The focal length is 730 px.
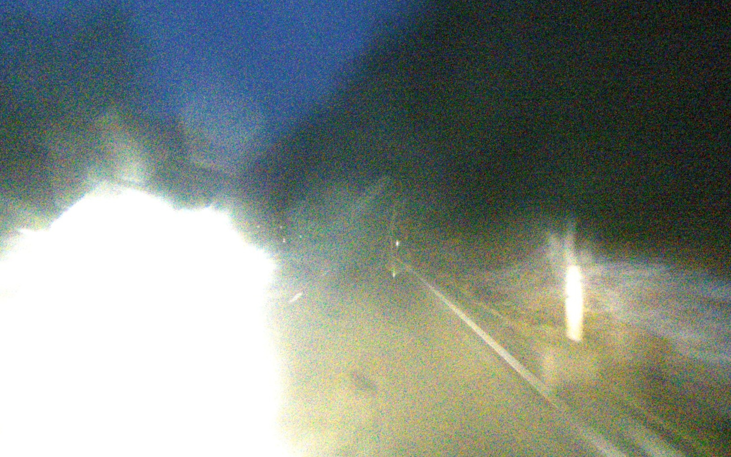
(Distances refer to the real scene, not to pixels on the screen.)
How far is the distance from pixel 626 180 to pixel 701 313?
9161 millimetres

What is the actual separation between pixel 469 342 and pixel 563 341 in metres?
1.30

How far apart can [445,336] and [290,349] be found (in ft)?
8.39

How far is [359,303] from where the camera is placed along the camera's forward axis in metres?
16.4

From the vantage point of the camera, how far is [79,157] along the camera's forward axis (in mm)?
52004

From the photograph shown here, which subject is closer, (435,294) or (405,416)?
(405,416)

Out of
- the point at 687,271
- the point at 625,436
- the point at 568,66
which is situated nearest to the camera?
the point at 625,436

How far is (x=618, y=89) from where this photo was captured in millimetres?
19411

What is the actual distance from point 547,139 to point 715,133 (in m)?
15.1

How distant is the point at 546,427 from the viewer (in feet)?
19.9

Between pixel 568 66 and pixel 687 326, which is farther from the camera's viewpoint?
pixel 568 66

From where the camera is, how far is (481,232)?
43898mm

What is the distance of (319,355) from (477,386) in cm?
267

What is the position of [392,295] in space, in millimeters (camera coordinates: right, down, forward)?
(684, 1644, 18779)

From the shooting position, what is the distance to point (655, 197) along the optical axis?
1759 cm

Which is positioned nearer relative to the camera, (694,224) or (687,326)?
(687,326)

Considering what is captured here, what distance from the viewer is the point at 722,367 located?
8.25 metres

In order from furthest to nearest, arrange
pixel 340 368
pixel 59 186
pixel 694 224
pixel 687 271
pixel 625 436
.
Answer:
pixel 59 186 → pixel 694 224 → pixel 687 271 → pixel 340 368 → pixel 625 436

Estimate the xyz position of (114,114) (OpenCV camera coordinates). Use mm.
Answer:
(-17685, -7671, 51869)

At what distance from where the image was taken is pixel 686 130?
16672 mm

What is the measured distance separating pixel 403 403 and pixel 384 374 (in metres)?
1.38

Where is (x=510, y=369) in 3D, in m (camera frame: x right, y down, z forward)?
(1.68, 1.57, 8.43)

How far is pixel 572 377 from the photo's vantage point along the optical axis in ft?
24.3
